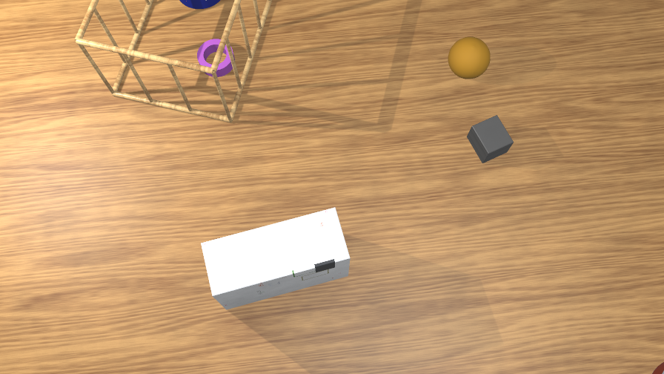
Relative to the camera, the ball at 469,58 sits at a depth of 85.0 centimeters.
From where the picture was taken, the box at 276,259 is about 71.2 centimeters away.
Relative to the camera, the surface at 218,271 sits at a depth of 70.7 centimeters.
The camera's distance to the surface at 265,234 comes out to 72.1 centimeters.
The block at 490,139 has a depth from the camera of 82.9 centimeters.
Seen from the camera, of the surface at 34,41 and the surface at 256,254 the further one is the surface at 34,41.
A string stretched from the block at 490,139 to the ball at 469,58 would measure 11.3 centimeters.
